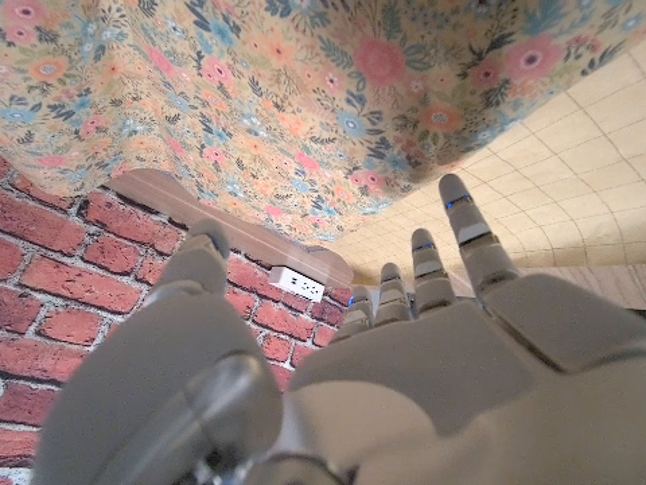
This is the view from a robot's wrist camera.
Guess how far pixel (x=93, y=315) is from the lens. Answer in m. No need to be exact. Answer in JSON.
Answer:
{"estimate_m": 0.61}
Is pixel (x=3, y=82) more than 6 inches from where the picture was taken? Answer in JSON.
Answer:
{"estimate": true}
